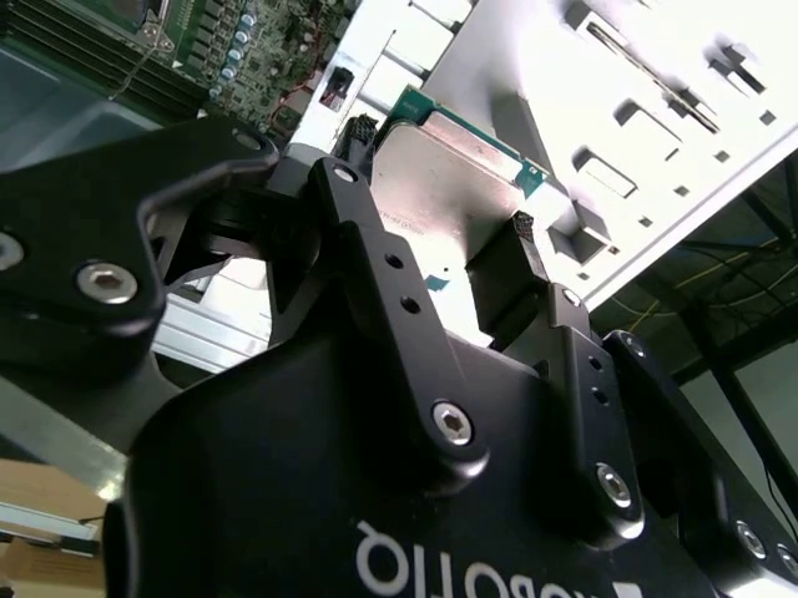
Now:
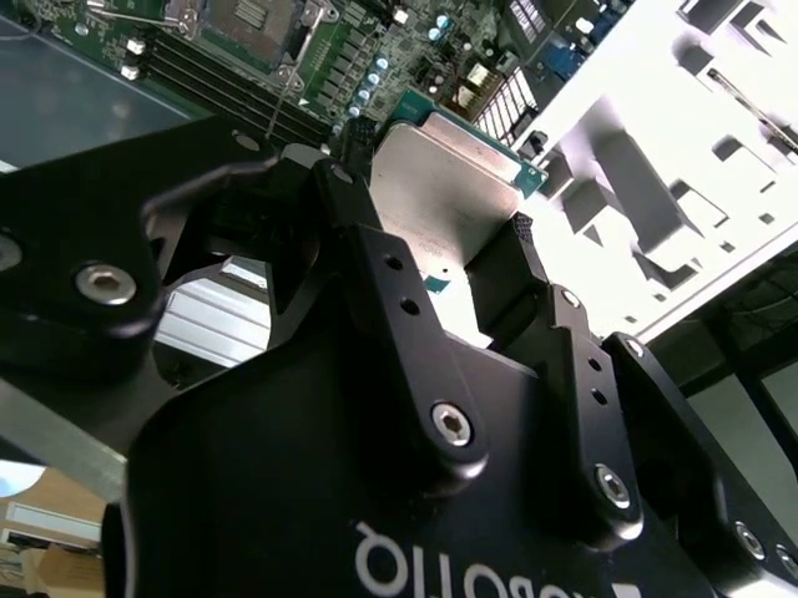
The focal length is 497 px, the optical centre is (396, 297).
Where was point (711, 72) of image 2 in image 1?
[591, 27]
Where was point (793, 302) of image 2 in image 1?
[768, 296]
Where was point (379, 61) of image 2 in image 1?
[244, 17]
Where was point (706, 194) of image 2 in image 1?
[611, 162]
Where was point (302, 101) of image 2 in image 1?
[175, 63]
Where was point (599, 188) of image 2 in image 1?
hidden
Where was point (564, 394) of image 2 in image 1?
on the gripper
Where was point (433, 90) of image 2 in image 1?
[304, 48]
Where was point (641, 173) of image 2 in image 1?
[522, 134]
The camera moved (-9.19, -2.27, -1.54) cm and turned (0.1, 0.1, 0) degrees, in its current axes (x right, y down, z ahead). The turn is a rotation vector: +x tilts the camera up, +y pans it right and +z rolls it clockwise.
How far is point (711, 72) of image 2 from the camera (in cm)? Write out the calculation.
In image 1: (591, 27)
Lens distortion: small
Without the rotation = (591, 27) rotated by (-0.1, -0.1, 0) degrees = (590, 28)
Disparity in x = 590 - 711 = -121 px
Pixels from centre = 590 - 396 = 194 px
Depth = (focal length * move right - pixels from centre * move ahead) / disparity = (497 * (-9.19) - 194 * (-1.54)) / (-121) = (-4567.43 - (-298.76)) / (-121) = -4268.67 / (-121) = 35.3 cm
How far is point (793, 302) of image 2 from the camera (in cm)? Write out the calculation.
In image 1: (768, 296)
Lens distortion: too large to triangulate
Depth by eye: about 161.0 cm
